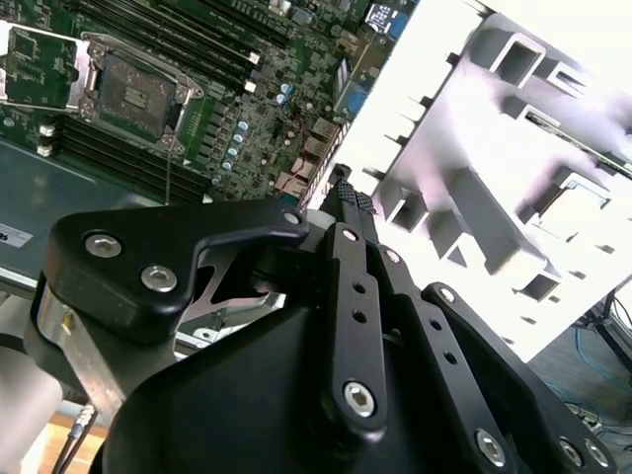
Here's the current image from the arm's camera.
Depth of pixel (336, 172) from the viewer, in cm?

20cm

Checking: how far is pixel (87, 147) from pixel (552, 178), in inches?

17in

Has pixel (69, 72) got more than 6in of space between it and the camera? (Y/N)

Y

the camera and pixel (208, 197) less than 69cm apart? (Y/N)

Y

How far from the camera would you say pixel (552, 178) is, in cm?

37cm

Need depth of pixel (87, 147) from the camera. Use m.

0.36m

